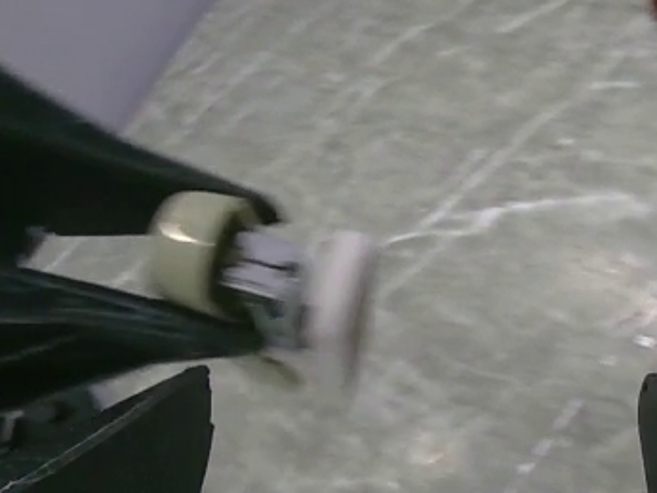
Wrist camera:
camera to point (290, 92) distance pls Its depth is about 23.0 inches.
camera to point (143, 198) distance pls Its depth is about 8.1 inches.
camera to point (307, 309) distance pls Its depth is about 7.2 inches.
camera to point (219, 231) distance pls Its depth is about 7.1 inches.
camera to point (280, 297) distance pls Its depth is about 7.2 inches.
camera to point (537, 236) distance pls Its depth is about 15.6 inches.
